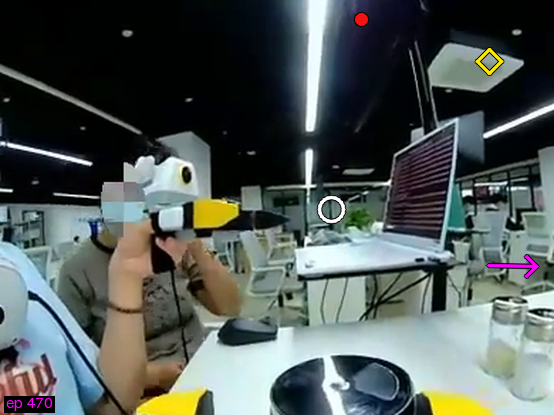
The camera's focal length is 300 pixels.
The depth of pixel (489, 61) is 2.09 m.
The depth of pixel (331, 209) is 4.91 m.
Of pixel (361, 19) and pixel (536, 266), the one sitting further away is pixel (536, 266).
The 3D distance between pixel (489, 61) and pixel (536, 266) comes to 2.35 m.
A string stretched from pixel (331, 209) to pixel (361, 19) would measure 4.40 m.
